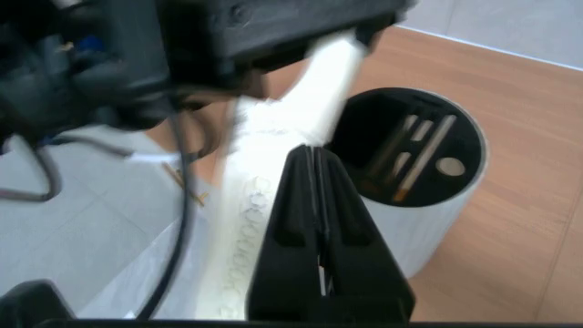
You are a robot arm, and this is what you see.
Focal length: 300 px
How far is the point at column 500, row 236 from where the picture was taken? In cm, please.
37.4
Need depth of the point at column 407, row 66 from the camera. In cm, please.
62.0
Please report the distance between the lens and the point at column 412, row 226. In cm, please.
25.6
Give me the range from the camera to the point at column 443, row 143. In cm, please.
26.9
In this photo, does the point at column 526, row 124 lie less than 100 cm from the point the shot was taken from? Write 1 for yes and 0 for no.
1
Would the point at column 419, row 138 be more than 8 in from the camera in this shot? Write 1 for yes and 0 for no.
1
